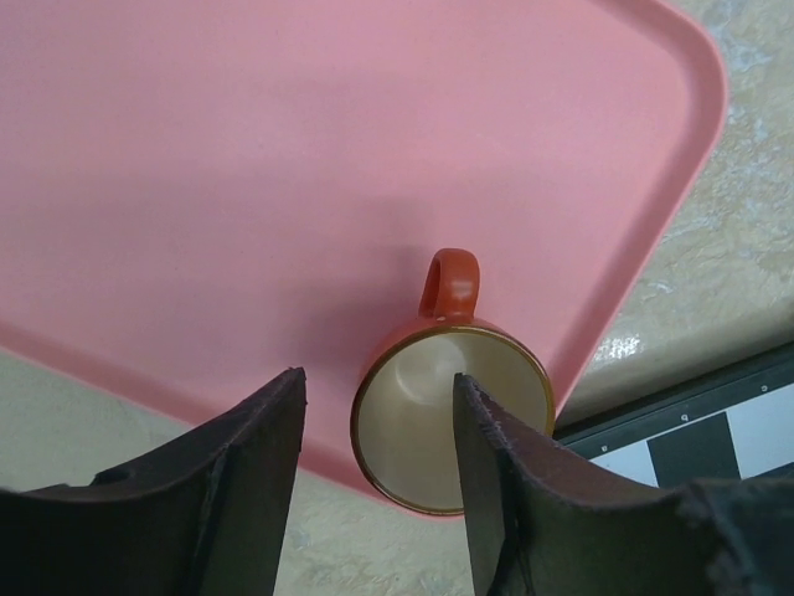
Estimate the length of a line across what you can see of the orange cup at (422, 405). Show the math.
Real size ≈ 6.1 cm
Opposite edges: (359, 462), (505, 332)
Size in the image = sqrt((505 - 359)^2 + (462 - 332)^2) = 195 px
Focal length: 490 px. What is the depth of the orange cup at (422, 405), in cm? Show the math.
Distance = focal length * real size / size in the image = 490 * 6.1 / 195 = 15.3 cm
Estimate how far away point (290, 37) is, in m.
0.173
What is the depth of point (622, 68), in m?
0.183
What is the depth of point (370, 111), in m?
0.180
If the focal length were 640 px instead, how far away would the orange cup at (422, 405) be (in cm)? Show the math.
Distance = focal length * real size / size in the image = 640 * 6.1 / 195 = 20.0 cm
